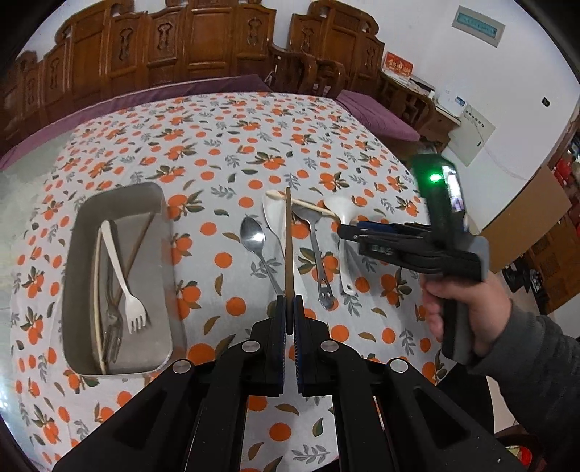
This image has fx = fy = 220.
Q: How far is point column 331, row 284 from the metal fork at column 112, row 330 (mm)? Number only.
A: 263
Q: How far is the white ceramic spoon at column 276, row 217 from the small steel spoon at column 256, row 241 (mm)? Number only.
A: 46
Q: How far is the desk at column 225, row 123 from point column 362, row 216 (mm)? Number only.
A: 348
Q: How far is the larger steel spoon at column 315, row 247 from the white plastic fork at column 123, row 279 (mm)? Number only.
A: 239
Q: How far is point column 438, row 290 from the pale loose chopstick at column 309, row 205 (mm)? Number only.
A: 204
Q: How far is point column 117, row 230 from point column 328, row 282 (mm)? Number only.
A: 285
